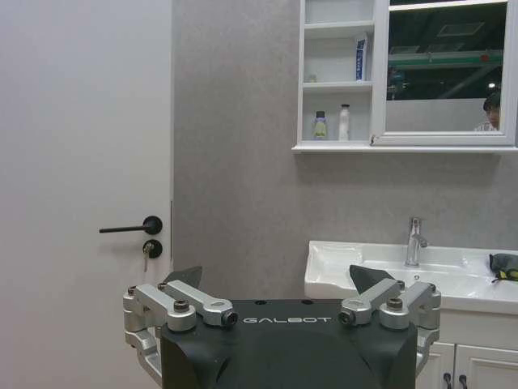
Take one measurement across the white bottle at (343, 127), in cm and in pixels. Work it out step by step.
Actual size ~ 6.3 cm
Endpoints: (343, 104), (343, 140)
Size in the image = 140 - 104 = 36 px
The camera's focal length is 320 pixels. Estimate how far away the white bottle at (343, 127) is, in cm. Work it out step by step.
Distance from the camera = focal length * actual size / size in the image = 320 * 6.3 / 36 = 56.0 cm
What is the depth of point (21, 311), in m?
0.44
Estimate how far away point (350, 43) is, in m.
0.60
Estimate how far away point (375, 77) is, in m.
0.56
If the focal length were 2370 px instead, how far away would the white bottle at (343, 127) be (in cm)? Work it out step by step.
Distance from the camera = focal length * actual size / size in the image = 2370 * 6.3 / 36 = 414.8 cm
